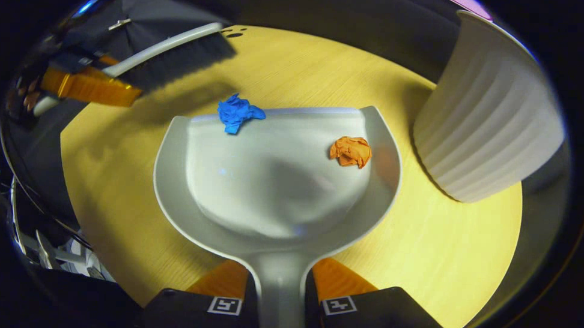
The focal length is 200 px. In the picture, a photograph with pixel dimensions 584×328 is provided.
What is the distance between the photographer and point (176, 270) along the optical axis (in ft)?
0.440

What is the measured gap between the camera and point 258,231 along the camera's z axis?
0.134 metres

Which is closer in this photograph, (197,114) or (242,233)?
(242,233)

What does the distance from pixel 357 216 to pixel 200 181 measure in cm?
13.3

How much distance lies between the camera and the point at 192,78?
307mm

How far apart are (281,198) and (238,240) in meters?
0.049

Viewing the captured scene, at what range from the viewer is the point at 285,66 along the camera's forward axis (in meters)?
0.320

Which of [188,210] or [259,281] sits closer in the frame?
[259,281]

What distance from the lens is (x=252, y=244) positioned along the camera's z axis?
0.402 ft

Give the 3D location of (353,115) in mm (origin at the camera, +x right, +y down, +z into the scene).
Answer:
(58, -51, 168)

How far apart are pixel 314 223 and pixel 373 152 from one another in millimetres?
85

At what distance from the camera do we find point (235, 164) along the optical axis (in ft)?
0.529

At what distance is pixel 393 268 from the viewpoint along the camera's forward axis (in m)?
0.138

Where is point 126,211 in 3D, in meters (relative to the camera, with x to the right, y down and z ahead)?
(-0.201, 0.067, 0.162)

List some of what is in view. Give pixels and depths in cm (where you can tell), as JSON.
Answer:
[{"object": "bin", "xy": [487, 126]}, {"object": "blue wad", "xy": [237, 112], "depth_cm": 16.9}, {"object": "white dustpan", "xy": [280, 198], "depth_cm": 14.8}, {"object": "crumpled orange wad", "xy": [350, 150], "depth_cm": 15.5}]

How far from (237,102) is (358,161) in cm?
12.9

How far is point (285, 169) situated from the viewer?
15.9 cm

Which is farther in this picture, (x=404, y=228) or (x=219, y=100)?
(x=219, y=100)
